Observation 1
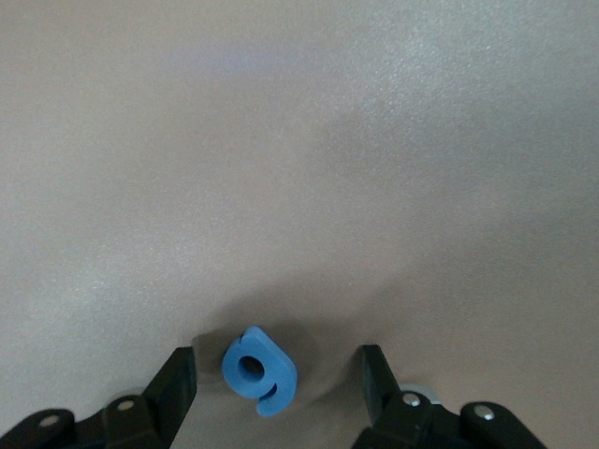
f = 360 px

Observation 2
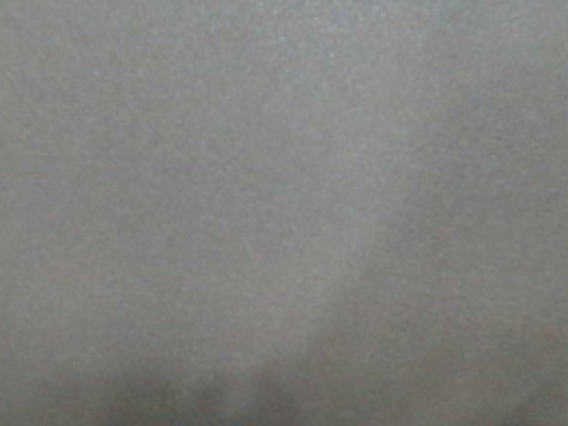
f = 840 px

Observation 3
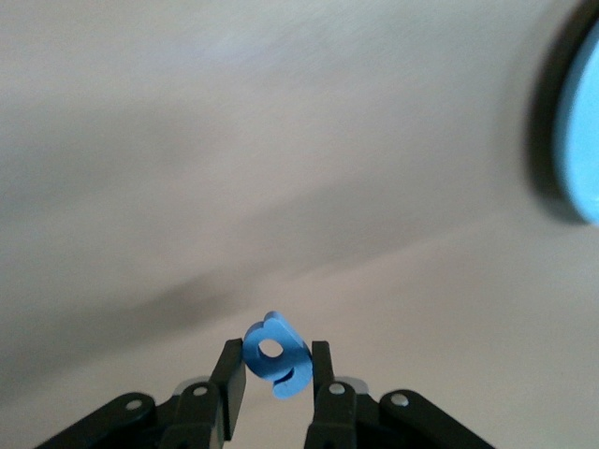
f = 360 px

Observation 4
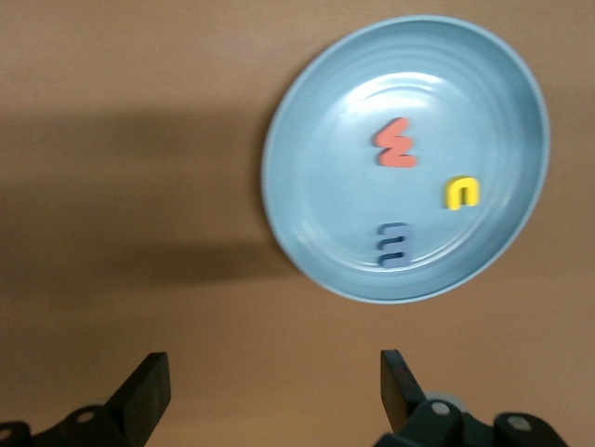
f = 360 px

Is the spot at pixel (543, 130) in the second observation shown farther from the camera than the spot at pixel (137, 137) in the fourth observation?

No.

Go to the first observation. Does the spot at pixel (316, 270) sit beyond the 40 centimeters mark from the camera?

No.

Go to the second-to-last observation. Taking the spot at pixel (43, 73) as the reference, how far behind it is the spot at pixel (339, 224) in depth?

7.4 centimeters.

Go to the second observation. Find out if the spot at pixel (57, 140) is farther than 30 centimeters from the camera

No.

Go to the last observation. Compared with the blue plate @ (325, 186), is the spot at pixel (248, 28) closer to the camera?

Yes.

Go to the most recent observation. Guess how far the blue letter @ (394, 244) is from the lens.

28.0 centimeters.

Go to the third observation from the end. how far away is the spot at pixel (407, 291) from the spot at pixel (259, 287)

2.6 centimeters.

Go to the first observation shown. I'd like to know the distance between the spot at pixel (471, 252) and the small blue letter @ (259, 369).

10.0 centimeters.

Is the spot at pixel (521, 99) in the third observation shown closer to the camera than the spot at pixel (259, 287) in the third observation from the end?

No.

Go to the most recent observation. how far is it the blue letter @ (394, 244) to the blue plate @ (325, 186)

7.2 centimeters.

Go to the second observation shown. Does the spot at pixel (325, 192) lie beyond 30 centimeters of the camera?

No.

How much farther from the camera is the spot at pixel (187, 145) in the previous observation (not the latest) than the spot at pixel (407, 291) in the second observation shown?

4.4 centimeters.

